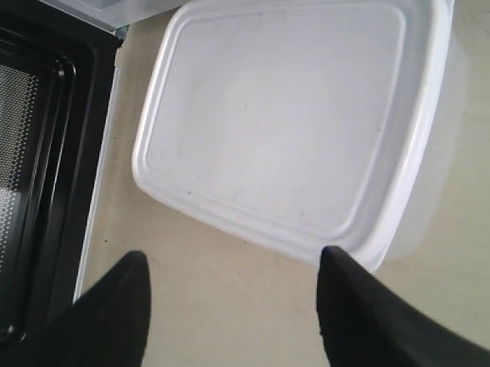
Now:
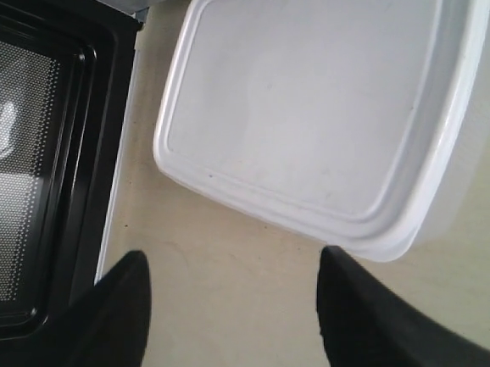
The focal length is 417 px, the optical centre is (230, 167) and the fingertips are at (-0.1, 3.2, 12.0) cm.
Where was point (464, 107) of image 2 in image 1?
[428, 131]
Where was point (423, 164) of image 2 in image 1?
[390, 184]
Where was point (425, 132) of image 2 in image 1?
[392, 153]
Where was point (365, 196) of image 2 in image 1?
[338, 213]
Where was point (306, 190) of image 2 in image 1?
[281, 207]
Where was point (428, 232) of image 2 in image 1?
[401, 248]
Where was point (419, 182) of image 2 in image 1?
[387, 201]
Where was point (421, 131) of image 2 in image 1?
[388, 153]
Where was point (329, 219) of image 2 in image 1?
[304, 236]
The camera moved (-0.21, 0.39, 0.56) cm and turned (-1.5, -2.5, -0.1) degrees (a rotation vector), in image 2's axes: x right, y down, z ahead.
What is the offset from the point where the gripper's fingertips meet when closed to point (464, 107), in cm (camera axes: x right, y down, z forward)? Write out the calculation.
In image 1: (428, 131)
Lens distortion: small
Without the rotation = (428, 131) rotated by (1.5, 2.5, 0.1) degrees = (451, 119)
Parallax in x = 451 - 464 = -13 px
Pixels from centre = 451 - 230 = 221 px
Depth = (focal length * move right - pixels from centre * move ahead) / parallax = (417 * (-0.21) - 221 * 0.56) / (-13) = (-87.57 - 123.76) / (-13) = -211.33 / (-13) = 16.3 cm
Right of the camera = (x - centre x) * depth / focal length = (464 - 230) * 16.3 / 417 = 9.1 cm
Down from the camera = (y - centre y) * depth / focal length = (107 - 167) * 16.3 / 417 = -2.3 cm
Offset = (right, down, depth) - fingertips = (9.1, -2.3, 16.3) - (-0.1, 3.2, 12.0) = (9.2, -5.5, 4.3) cm
Would closing now pinch that exact spot? no
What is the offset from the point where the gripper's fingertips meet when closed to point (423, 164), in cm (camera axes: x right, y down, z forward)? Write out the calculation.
In image 1: (390, 184)
Lens distortion: small
Without the rotation = (390, 184) rotated by (1.5, 2.5, 0.1) degrees = (411, 174)
Parallax in x = 411 - 423 = -12 px
Pixels from centre = 411 - 230 = 181 px
Depth = (focal length * move right - pixels from centre * move ahead) / parallax = (417 * (-0.21) - 181 * 0.56) / (-12) = (-87.57 - 101.36) / (-12) = -188.93 / (-12) = 15.7 cm
Right of the camera = (x - centre x) * depth / focal length = (423 - 230) * 15.7 / 417 = 7.3 cm
Down from the camera = (y - centre y) * depth / focal length = (164 - 167) * 15.7 / 417 = -0.1 cm
Offset = (right, down, depth) - fingertips = (7.3, -0.1, 15.7) - (-0.1, 3.2, 12.0) = (7.4, -3.3, 3.7) cm
Would closing now pinch that exact spot? no
